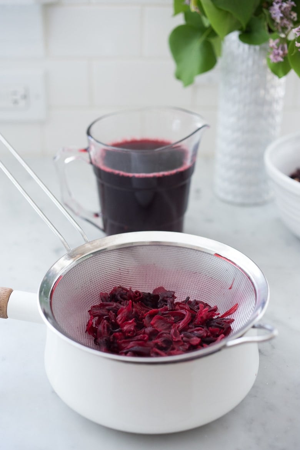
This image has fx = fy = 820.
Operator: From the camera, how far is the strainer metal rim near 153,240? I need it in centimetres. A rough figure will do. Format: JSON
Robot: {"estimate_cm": 77}
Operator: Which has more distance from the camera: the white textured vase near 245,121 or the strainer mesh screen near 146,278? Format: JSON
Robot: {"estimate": "white textured vase"}
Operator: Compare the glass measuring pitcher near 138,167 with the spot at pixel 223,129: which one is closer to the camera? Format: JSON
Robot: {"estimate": "glass measuring pitcher near 138,167"}
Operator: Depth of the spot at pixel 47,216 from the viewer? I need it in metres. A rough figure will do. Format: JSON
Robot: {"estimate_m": 0.98}
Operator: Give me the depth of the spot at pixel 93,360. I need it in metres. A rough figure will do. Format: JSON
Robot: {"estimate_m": 0.63}
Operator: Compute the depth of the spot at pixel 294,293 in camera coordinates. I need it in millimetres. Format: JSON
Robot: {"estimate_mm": 838}
